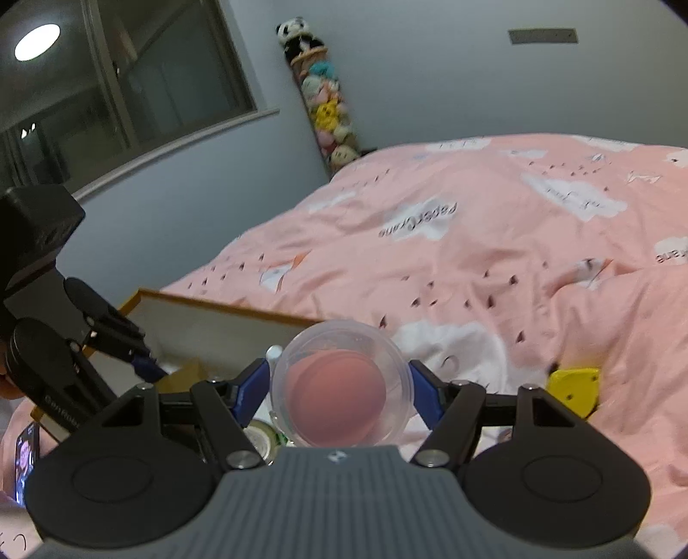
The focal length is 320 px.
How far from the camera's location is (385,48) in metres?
1.574

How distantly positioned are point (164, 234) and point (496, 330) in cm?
139.8

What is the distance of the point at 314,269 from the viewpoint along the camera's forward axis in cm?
53.4

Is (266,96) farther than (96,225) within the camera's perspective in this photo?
Yes

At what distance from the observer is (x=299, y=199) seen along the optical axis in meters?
2.023

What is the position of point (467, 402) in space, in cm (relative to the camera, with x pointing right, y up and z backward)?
(3.6, -3.2, -8.2)

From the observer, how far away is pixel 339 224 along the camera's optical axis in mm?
694

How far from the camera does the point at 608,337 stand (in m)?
0.218

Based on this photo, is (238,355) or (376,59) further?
(376,59)

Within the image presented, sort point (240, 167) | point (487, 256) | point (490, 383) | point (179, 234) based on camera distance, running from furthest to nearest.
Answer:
point (240, 167)
point (179, 234)
point (487, 256)
point (490, 383)

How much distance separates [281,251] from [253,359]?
0.370 meters

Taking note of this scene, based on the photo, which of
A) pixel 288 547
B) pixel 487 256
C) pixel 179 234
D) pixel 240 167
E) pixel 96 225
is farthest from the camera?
pixel 240 167

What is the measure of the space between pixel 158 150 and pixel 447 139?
5.380ft

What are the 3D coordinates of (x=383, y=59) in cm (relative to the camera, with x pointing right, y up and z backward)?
(27.6, 143.6, -163.1)

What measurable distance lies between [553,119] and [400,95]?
0.964 meters

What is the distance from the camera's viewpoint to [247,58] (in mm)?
1536

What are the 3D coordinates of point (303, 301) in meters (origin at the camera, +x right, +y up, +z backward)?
(-0.052, -0.017, -0.472)

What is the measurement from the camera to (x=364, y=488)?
0.155 ft

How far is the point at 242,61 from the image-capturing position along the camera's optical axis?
1.555 meters

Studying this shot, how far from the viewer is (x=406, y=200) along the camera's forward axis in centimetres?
62.6

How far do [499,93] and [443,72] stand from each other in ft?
1.152

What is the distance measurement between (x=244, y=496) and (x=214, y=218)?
164.0cm

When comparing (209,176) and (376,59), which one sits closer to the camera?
(209,176)
